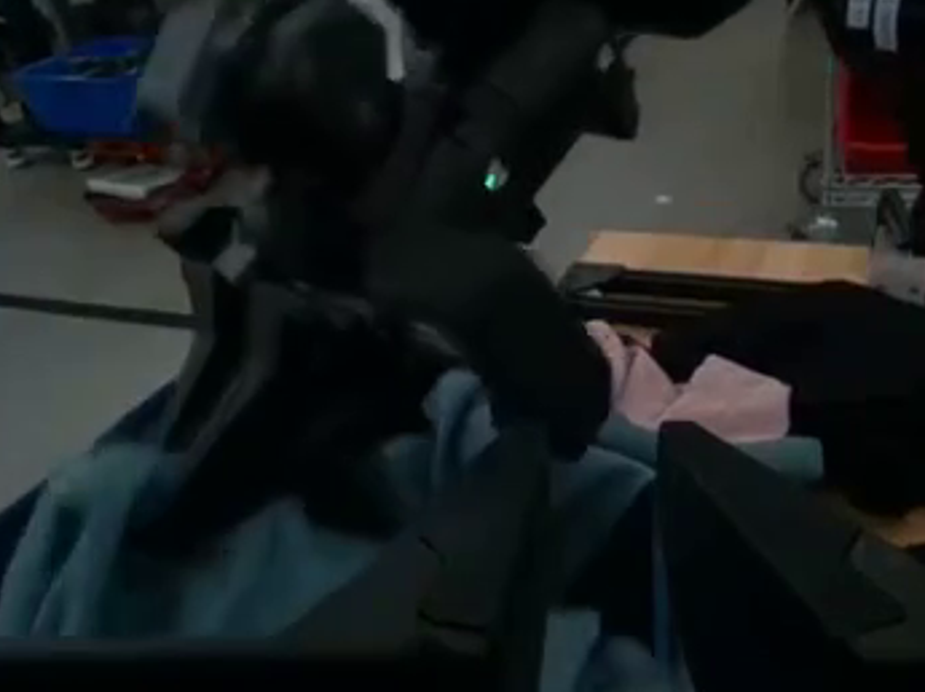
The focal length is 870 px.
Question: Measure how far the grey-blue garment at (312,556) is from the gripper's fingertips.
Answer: Estimated at 6.0 in.

